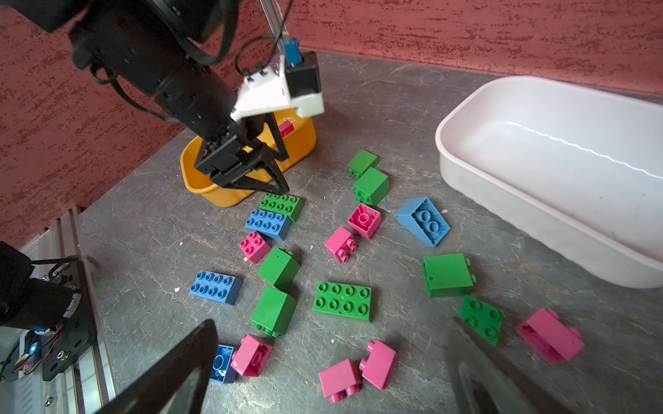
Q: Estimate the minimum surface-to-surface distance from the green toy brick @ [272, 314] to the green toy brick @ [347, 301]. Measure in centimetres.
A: 2.9 centimeters.
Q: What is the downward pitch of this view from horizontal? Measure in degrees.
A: 53°.
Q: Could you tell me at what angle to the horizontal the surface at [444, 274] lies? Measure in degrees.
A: 1°.
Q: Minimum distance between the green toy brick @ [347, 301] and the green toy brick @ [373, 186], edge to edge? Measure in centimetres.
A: 10.6 centimeters.
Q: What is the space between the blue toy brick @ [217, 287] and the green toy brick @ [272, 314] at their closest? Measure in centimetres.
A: 5.7 centimeters.
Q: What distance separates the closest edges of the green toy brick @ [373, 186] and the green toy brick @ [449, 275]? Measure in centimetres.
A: 10.0 centimeters.
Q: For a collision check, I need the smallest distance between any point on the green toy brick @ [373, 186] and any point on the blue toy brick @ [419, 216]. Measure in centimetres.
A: 3.7 centimeters.
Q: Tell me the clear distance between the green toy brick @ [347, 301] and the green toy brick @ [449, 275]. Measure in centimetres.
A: 5.6 centimeters.
